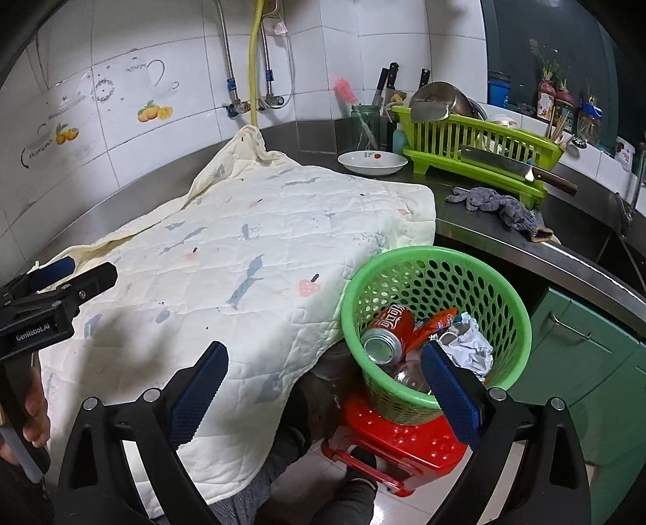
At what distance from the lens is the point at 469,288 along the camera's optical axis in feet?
1.224

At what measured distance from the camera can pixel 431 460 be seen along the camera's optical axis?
0.330 meters

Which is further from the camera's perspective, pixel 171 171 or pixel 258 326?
pixel 171 171

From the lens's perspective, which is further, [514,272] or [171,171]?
[171,171]

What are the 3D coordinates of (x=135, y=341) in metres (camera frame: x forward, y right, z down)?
(0.237, -0.231, 0.084)

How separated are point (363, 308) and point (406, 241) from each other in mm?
144

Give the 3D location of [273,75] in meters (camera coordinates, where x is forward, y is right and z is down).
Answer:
(0.580, -0.151, -0.617)

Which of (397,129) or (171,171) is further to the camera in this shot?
(397,129)

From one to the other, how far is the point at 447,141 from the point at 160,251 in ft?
2.167

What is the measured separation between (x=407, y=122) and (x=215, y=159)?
51.1 centimetres

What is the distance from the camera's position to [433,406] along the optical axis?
0.665 feet

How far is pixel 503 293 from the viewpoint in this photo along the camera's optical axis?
0.310 m

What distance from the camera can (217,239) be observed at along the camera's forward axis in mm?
391

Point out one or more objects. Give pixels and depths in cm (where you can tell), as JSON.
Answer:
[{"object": "red soda can", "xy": [385, 329], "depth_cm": 33.3}, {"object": "clear bottle", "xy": [407, 375]}, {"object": "steel counter", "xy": [484, 230], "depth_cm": 36.9}, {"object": "grey rag", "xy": [500, 208], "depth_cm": 39.5}, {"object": "white bowl", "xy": [372, 162]}, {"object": "green dish rack", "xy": [480, 149], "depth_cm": 41.2}]

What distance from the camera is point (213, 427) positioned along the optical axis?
191mm

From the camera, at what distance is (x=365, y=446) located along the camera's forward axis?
436mm

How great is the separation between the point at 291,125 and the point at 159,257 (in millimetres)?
667

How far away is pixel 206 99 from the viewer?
513 millimetres
